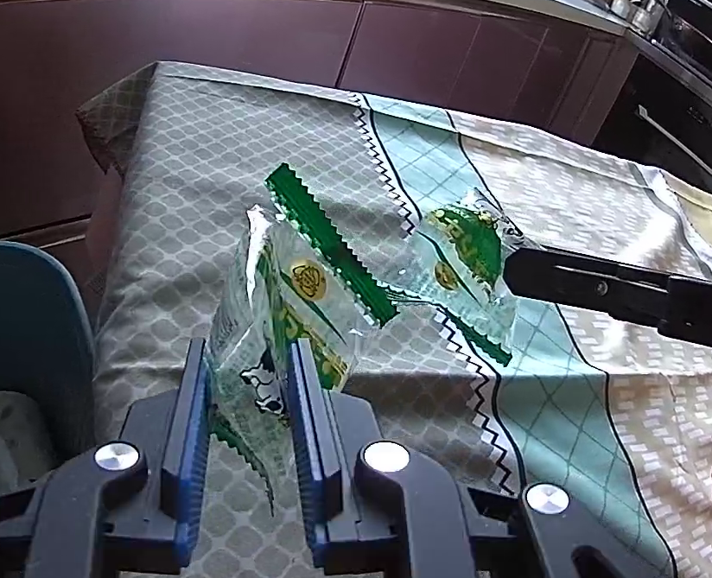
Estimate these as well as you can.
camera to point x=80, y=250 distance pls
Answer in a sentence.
It's roughly 62.9 cm from the lens.
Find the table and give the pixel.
x=544, y=399
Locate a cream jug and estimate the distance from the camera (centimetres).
No cream jug in view, so I can't say.
